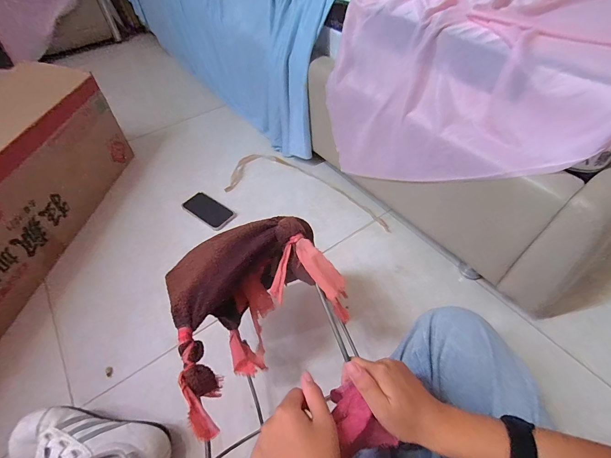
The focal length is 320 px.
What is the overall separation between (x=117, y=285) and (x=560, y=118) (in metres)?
0.933

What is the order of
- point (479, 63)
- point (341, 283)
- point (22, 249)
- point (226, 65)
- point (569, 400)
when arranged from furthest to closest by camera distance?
point (226, 65), point (22, 249), point (569, 400), point (479, 63), point (341, 283)

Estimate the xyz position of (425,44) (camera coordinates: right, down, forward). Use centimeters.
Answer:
(22.1, -34.0, 58.6)

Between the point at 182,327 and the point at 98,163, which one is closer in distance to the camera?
the point at 182,327

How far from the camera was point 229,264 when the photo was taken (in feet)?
1.393

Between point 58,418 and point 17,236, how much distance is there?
411 millimetres

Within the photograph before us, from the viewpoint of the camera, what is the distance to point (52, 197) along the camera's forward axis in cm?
77.6

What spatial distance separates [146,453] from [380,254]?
0.613 m

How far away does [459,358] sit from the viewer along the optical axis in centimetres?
43.6

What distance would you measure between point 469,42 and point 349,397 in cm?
58.6

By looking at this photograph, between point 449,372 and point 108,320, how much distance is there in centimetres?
69.2

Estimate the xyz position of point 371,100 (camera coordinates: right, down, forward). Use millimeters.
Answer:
(145, -281, 697)

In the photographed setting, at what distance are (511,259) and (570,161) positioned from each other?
0.206m

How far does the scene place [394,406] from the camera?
0.316m

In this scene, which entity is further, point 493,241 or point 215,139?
point 215,139

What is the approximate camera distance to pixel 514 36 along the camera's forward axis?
51.2cm

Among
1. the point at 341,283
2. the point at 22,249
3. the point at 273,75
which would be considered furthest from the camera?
the point at 273,75

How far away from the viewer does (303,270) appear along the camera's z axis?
400mm

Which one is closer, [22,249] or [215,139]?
[22,249]

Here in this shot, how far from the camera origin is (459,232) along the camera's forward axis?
690 mm

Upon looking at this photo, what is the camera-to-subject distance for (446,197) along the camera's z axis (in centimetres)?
67.1

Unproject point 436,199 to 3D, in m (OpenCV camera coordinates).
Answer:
(0.286, -0.064, 0.695)

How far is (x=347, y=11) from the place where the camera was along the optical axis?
692 mm
